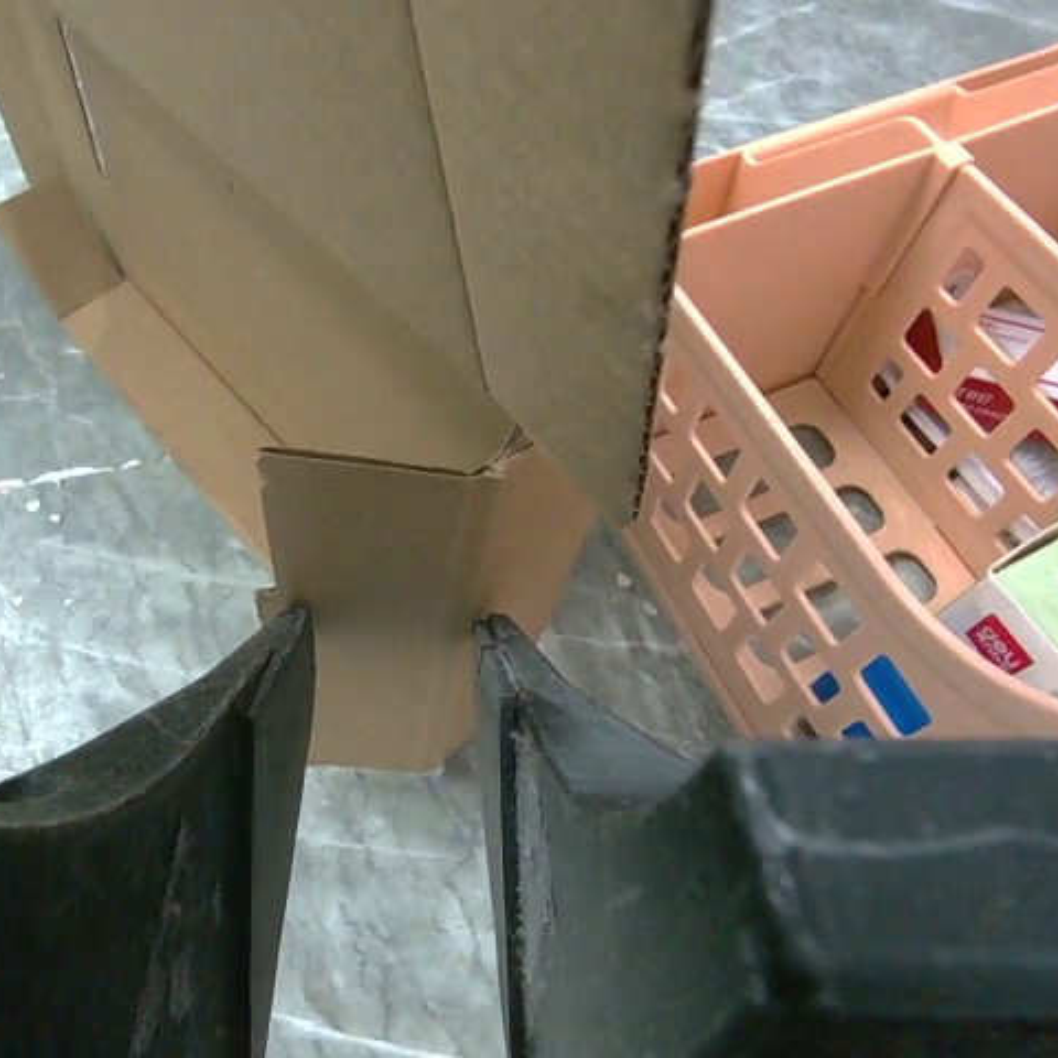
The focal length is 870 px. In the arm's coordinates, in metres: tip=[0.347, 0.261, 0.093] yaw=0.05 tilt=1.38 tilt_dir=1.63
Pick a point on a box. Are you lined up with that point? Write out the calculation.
Box: pixel (1039, 616)
Where the gripper would land if it went straight down: (408, 620)
Gap right in the image ~ 0.128 m
Gap up in the image ~ 0.012 m
Image right, in the arm's axes = (cos(yaw), sin(yaw)) = (cos(0.05), sin(0.05)) = (0.999, 0.050)
Image up, in the arm's axes = (-sin(yaw), cos(yaw)) = (-0.050, 0.999)
Move = gap right * image right + gap up * image up = 0.128 * (0.999, 0.050) + 0.012 * (-0.050, 0.999) = (0.127, 0.018) m
New position = tip + move = (0.347, 0.261) + (0.127, 0.018) = (0.474, 0.279) m
Distance to move = sqrt(0.127**2 + 0.018**2) = 0.128 m
Lined up (within 0.02 m)? 0.128 >= 0.02, so no
